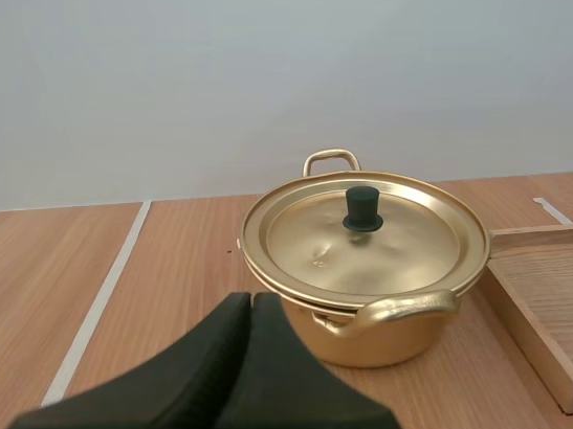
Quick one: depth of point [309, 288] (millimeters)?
Approximately 236 millimeters

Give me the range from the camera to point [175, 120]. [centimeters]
Approximately 44.6 centimeters

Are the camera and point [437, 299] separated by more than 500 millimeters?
No

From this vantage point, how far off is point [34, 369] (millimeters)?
Approximately 291 millimeters

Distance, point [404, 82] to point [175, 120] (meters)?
Approximately 0.253 meters

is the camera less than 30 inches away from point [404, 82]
Yes

